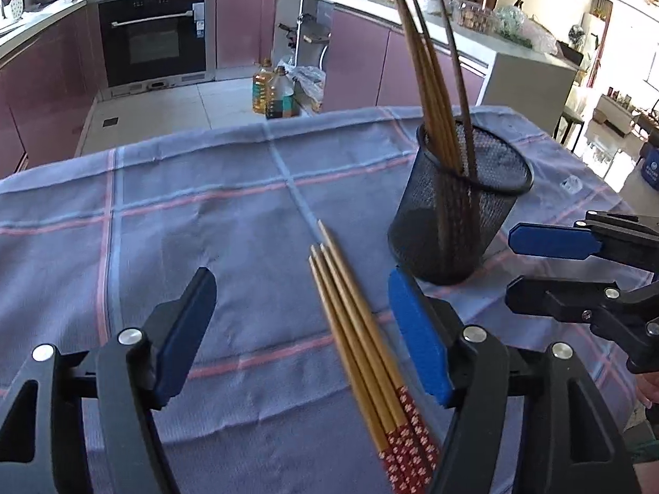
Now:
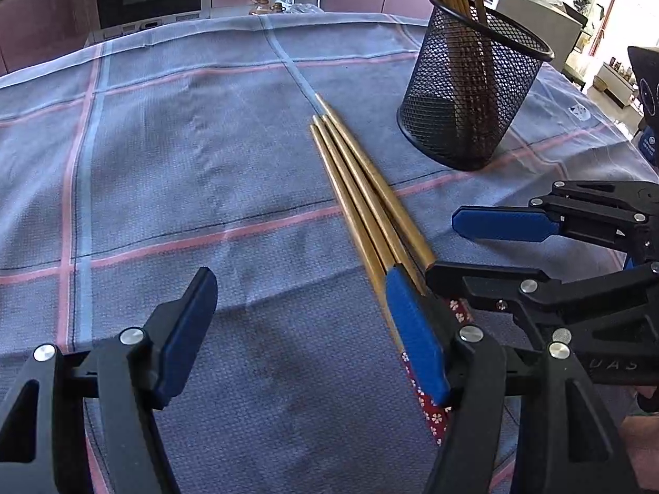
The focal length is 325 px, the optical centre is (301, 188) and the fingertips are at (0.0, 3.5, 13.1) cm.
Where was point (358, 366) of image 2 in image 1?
[344, 461]
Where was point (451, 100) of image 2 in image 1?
[435, 228]
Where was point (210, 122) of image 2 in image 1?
[221, 255]
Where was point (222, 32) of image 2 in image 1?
[226, 145]
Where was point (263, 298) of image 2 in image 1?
[271, 415]
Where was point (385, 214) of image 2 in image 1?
[370, 340]
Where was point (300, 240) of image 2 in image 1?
[300, 367]
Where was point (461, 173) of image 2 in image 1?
[443, 289]
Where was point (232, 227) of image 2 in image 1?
[244, 358]
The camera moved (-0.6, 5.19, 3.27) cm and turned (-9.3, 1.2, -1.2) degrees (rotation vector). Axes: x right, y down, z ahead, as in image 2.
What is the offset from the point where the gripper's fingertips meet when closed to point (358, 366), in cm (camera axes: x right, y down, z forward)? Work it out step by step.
Same point in image 1: (344, 461)
Lens distortion: too large to triangulate
Depth by eye ≈ 11.4 cm
Right of the camera ≈ 2.3 cm
Down from the camera ≈ 7.1 cm
From the fingertips = (right, down, depth) − fingertips = (2.3, 7.1, 11.4) − (0.0, 3.5, 13.1) = (2.3, 3.6, -1.7) cm
Would the fingertips close on that exact spot? no
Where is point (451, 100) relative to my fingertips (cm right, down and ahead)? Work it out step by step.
Same point in image 1: (435, 228)
Lens distortion: too large to triangulate
Depth by eye ≈ 18.1 cm
Right of the camera ≈ 9.3 cm
Down from the camera ≈ -5.5 cm
From the fingertips = (right, down, depth) − fingertips = (9.3, -5.5, 18.1) − (0.0, 3.5, 13.1) = (9.3, -9.0, 5.0) cm
Would the fingertips close on that exact spot? no
